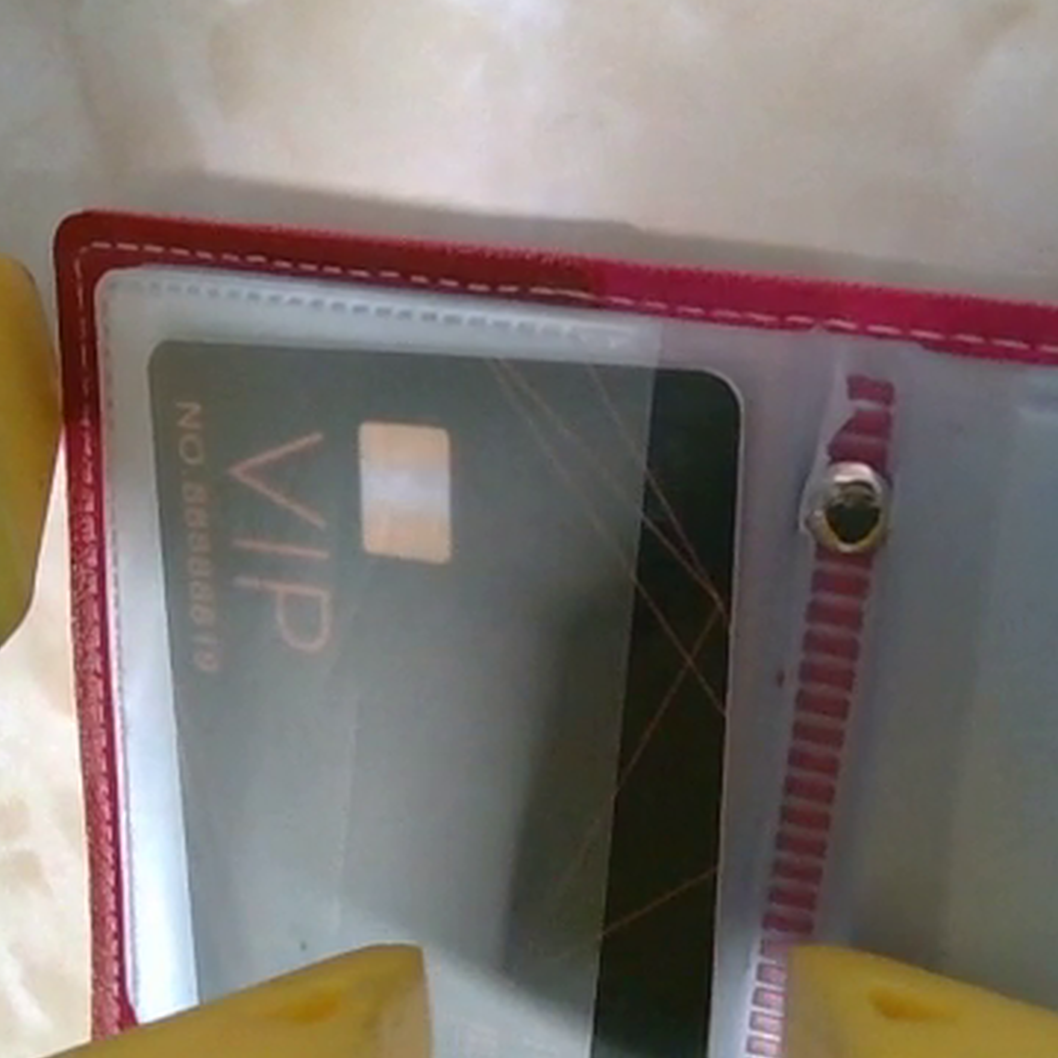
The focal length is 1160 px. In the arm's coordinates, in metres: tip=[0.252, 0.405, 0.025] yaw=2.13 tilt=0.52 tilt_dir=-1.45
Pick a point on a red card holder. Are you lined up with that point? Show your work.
Red card holder: at (398, 263)
Going straight down, the gripper lands at: (647, 955)
Error right in the picture ≈ -0.024 m
Error up in the picture ≈ 0.058 m
Picture right, in the arm's axes = (cos(yaw), sin(yaw)) = (cos(2.13), sin(2.13)) = (-0.531, 0.848)
Picture up, in the arm's axes = (-sin(yaw), cos(yaw)) = (-0.848, -0.531)
Move = error right * picture right + error up * picture up = -0.024 * (-0.531, 0.848) + 0.058 * (-0.848, -0.531) = (-0.036, -0.051) m
Goal = tip + move = (0.252, 0.405) + (-0.036, -0.051) = (0.216, 0.354) m
Distance to move = sqrt((-0.036)^2 + (-0.051)^2) = 0.062 m
Lined up (within 0.02 m)? 0.062 >= 0.02, so no
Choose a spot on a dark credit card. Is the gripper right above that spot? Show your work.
Dark credit card: at (454, 700)
Going straight down, the gripper lands at: (647, 955)
Error right in the picture ≈ -0.017 m
Error up in the picture ≈ 0.021 m
Picture right, in the arm's axes = (cos(yaw), sin(yaw)) = (cos(2.13), sin(2.13)) = (-0.531, 0.848)
Picture up, in the arm's axes = (-sin(yaw), cos(yaw)) = (-0.848, -0.531)
Move = error right * picture right + error up * picture up = -0.017 * (-0.531, 0.848) + 0.021 * (-0.848, -0.531) = (-0.009, -0.026) m
Goal = tip + move = (0.252, 0.405) + (-0.009, -0.026) = (0.243, 0.379) m
Distance to move = sqrt((-0.009)^2 + (-0.026)^2) = 0.028 m
Lined up (within 0.02 m)? 0.028 >= 0.02, so no
